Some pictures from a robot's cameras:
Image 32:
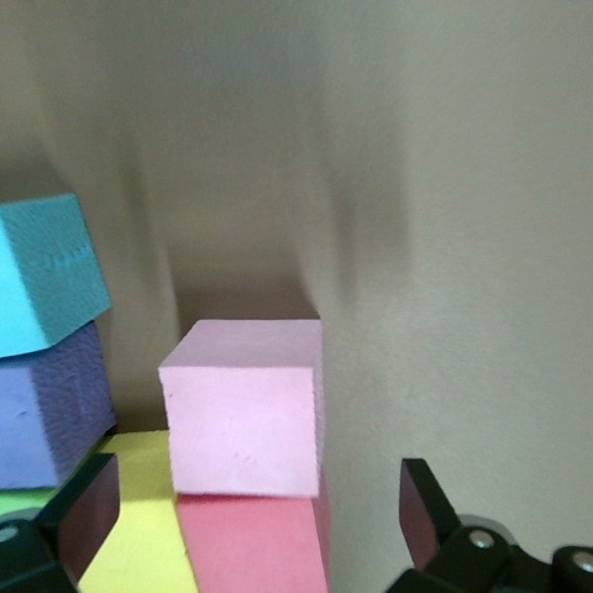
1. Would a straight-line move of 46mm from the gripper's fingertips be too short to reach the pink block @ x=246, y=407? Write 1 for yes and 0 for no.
0
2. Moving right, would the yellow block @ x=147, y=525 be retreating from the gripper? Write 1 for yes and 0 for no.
0
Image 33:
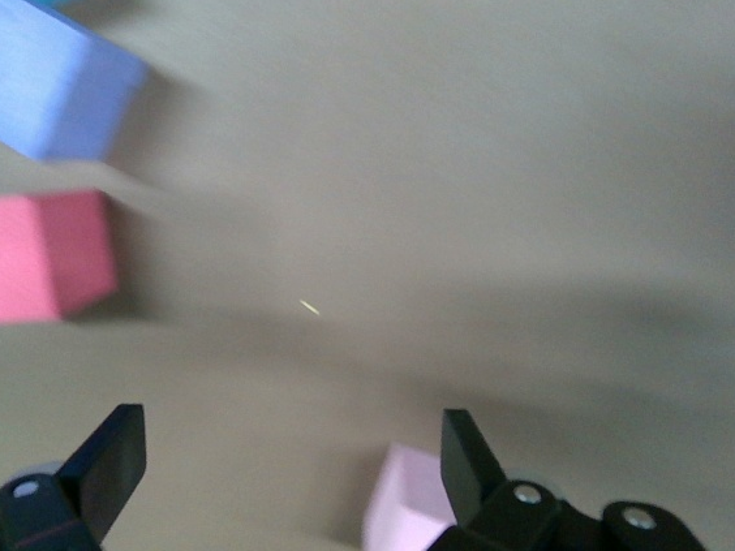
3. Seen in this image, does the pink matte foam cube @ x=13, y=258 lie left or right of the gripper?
left
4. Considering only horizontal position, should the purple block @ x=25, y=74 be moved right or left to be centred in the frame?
right
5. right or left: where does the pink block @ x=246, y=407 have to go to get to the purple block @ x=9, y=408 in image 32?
left
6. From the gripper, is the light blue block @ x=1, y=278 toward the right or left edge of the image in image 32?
left
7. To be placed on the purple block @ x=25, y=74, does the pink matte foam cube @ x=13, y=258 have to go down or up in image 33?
up
